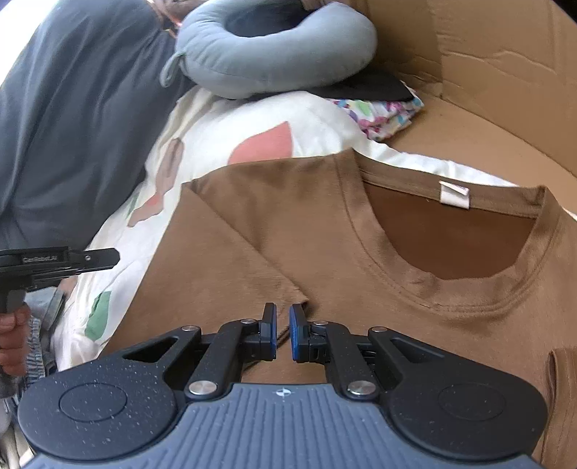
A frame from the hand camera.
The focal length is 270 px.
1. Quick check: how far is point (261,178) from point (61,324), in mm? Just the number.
395
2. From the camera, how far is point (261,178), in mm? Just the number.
248
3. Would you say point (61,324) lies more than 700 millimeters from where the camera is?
No.
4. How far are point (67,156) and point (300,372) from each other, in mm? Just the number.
470
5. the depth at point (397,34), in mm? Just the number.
289
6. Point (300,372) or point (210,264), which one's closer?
point (300,372)
